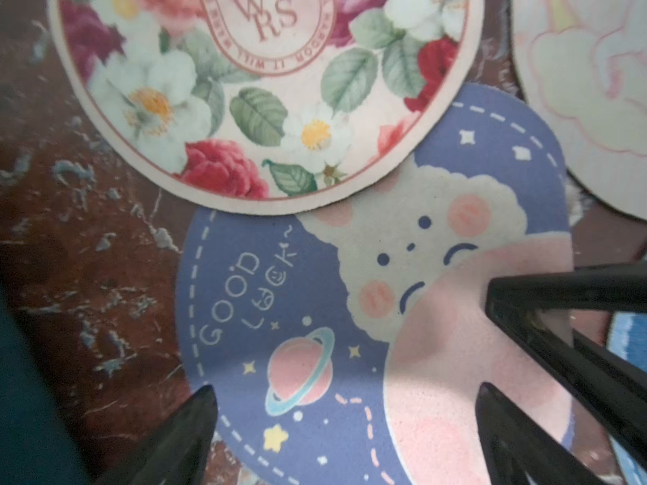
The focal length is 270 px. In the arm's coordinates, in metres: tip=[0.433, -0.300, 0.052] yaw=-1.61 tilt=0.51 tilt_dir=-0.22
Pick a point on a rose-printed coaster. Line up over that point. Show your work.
Rose-printed coaster: pixel (259, 105)
Going straight down, the gripper lands at: (339, 365)
Offset right in the image ≈ -0.033 m
Offset up in the image ≈ 0.106 m
Image right, in the arm's axes = (cos(yaw), sin(yaw)) = (cos(-1.61), sin(-1.61)) = (-0.039, -0.999)
Image up, in the arm's axes = (-sin(yaw), cos(yaw)) = (0.999, -0.039)
Move = offset right × image right + offset up × image up = -0.033 × (-0.039, -0.999) + 0.106 × (0.999, -0.039) = (0.107, 0.029) m
New position = tip + move = (0.433, -0.300) + (0.107, 0.029) = (0.540, -0.271) m
Distance to move = √(0.107² + 0.029²) = 0.111 m
Lined up already (within 0.02 m)? 0.111 ≥ 0.02, so no
